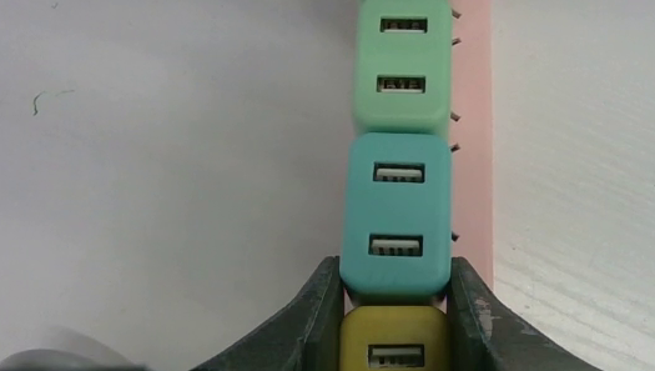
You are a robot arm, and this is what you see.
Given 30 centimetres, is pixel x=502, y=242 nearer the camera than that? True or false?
true
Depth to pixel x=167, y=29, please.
About 24.6 centimetres.
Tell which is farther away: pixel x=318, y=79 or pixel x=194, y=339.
Pixel x=318, y=79 is the more distant one.
